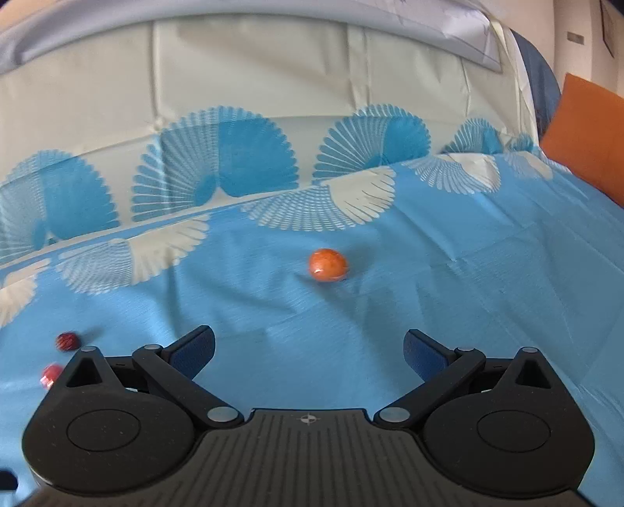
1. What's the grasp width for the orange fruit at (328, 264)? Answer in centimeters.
It's about 4.0 centimeters across.
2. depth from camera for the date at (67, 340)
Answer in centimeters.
I'd estimate 21.9 centimeters.
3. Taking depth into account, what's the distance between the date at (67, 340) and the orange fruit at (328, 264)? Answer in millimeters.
About 293 millimeters, straight-line.
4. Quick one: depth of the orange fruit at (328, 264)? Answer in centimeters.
It's about 29.0 centimeters away.
